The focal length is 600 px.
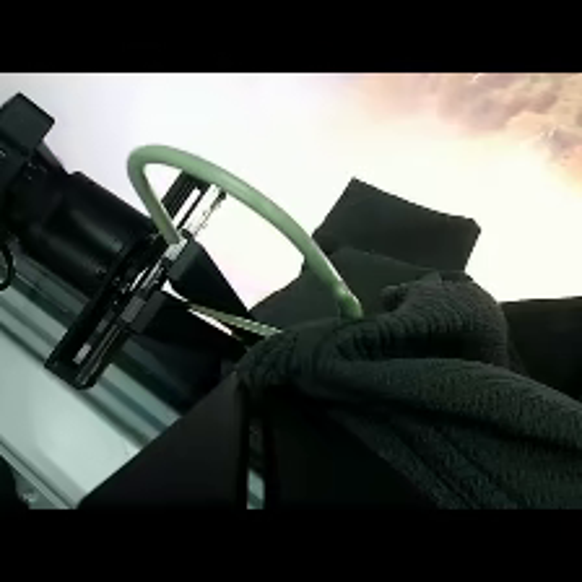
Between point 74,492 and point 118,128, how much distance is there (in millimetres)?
347

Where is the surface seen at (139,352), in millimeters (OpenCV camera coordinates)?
(-102, 27, 535)

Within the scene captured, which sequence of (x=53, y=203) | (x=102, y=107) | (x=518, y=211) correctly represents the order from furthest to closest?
(x=102, y=107) → (x=518, y=211) → (x=53, y=203)

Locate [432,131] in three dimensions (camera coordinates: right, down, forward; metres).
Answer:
(0.138, -0.147, 0.458)

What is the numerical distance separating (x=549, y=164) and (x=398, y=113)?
0.12 metres

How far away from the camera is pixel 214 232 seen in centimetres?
52.1

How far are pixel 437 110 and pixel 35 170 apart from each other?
312 millimetres

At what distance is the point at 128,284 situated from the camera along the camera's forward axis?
300 millimetres

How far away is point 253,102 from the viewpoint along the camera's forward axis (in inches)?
20.64

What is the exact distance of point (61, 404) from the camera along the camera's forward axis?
1.845 ft

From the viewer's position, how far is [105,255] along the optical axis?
11.82 inches

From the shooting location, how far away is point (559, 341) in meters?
0.38

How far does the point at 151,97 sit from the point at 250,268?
204 millimetres

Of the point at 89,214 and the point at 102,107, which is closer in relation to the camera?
the point at 89,214

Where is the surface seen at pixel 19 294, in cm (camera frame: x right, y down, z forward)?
(-23.5, -2.8, 60.1)

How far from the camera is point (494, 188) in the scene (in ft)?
1.43

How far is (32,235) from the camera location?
300 millimetres

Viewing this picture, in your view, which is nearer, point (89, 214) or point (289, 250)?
point (89, 214)

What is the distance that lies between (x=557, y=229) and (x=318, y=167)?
0.19 m

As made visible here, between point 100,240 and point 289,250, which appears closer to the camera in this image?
point 100,240

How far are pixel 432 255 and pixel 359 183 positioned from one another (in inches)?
3.46

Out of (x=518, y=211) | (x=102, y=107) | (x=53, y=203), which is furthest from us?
(x=102, y=107)

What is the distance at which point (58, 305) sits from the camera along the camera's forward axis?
581 millimetres
